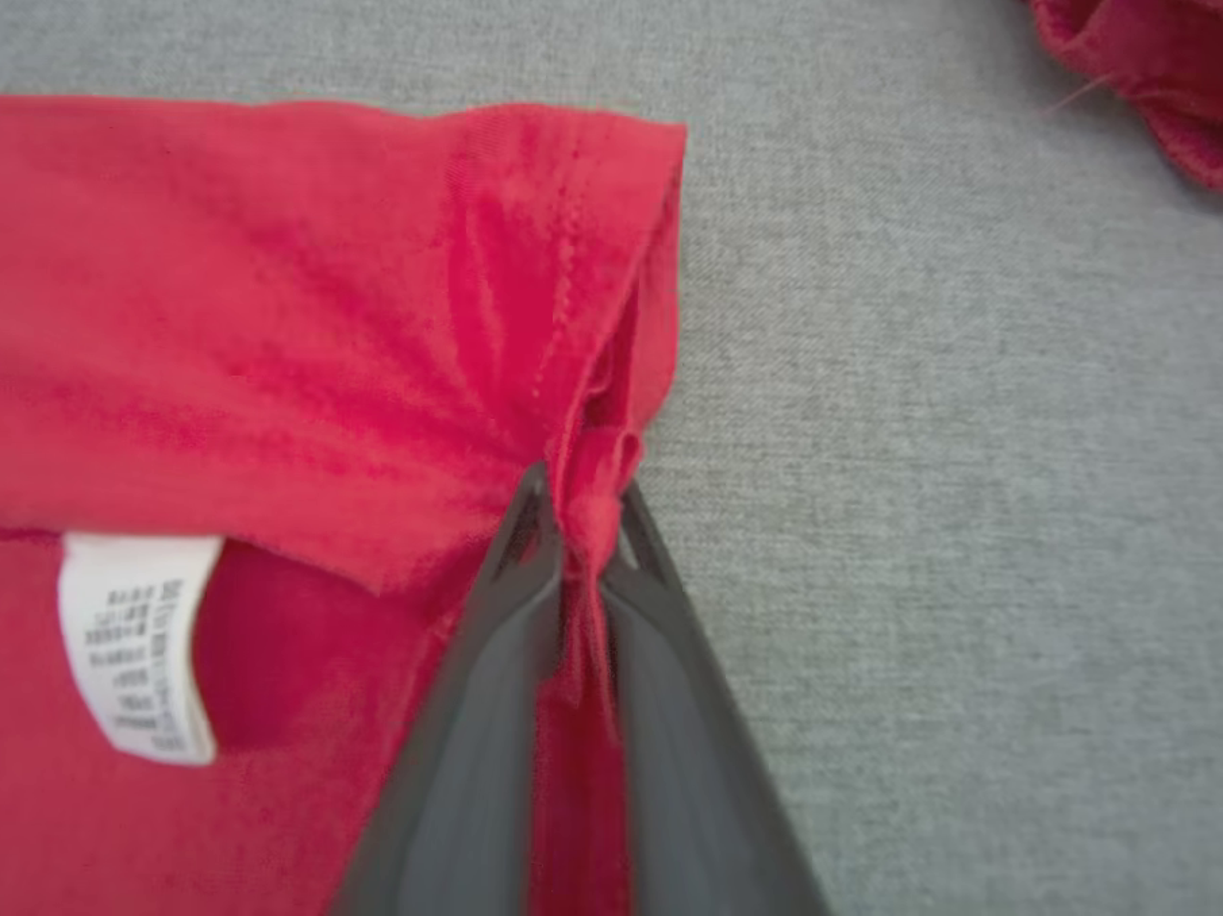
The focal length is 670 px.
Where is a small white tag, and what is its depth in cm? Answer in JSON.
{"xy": [135, 580], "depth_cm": 9.2}
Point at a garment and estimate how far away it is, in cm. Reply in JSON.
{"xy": [75, 312], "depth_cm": 10.9}
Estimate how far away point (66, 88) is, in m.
0.133
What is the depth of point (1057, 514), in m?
0.111
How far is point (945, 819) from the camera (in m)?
0.094
